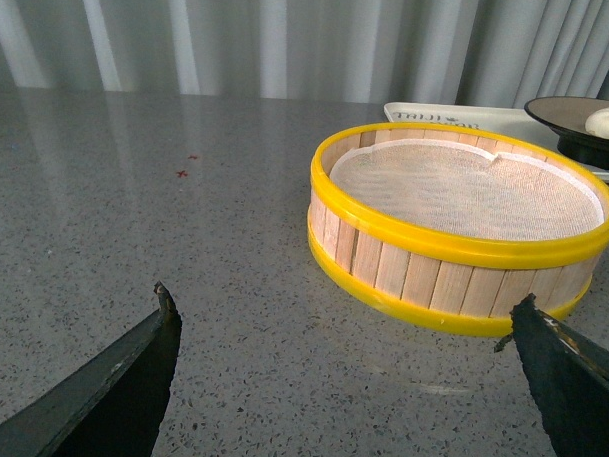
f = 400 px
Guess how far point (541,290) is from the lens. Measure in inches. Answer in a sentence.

Point (541,290) appears at a camera distance of 8.9 inches.

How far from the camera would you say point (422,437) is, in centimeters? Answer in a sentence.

The depth of point (422,437) is 18.1 centimeters.

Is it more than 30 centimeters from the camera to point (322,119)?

Yes.

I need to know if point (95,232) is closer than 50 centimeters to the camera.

Yes.

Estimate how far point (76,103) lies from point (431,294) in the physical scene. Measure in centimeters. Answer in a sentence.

Measured in 3D, the distance from point (431,294) to point (76,103) is 68.6 centimeters.

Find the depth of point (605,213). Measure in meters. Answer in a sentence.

The distance from the camera to point (605,213) is 0.258 meters.

